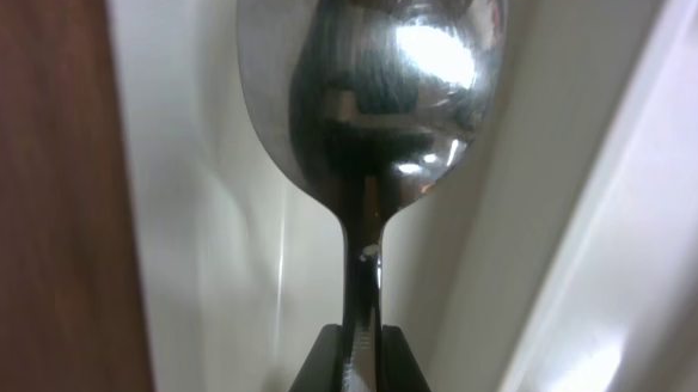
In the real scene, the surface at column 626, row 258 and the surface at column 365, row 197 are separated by 122 millimetres, point to point.
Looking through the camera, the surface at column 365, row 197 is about 78 millimetres away.
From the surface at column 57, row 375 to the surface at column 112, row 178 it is 148 millimetres.
